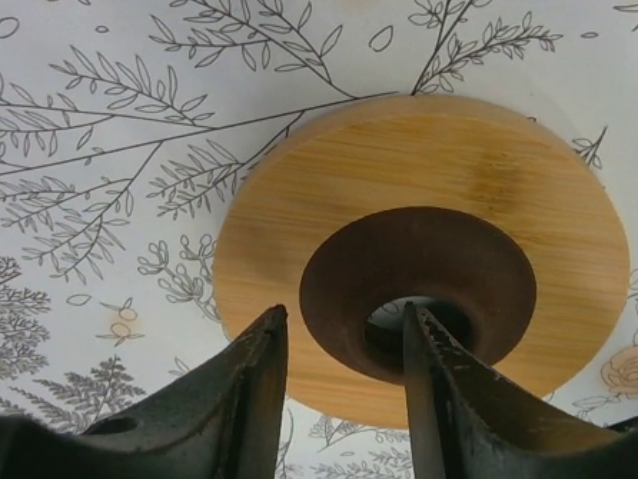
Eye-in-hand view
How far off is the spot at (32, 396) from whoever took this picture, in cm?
22.9 centimetres
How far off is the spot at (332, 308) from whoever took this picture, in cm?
16.1 centimetres
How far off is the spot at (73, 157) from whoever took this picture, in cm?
16.1 centimetres
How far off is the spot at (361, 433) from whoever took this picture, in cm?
22.2 centimetres
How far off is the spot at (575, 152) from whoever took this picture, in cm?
14.2 centimetres
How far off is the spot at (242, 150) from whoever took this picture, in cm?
15.4 centimetres
